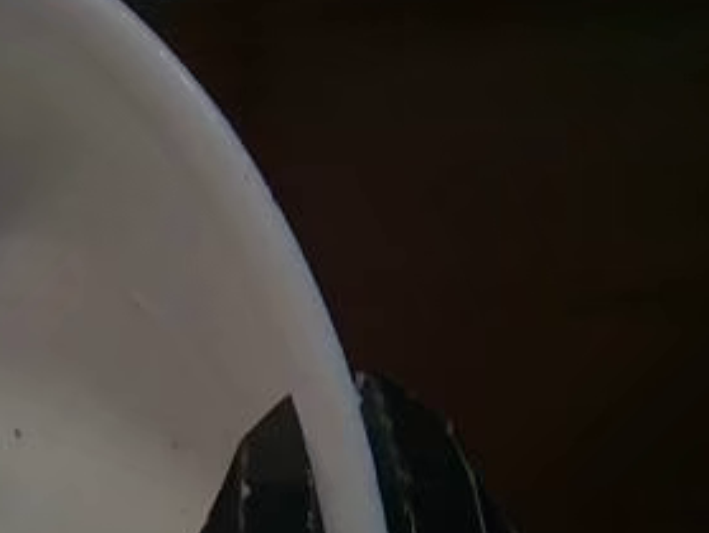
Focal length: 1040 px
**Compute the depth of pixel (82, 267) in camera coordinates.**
114 mm

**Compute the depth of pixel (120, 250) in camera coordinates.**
109 mm

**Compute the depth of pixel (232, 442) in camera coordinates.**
103 mm

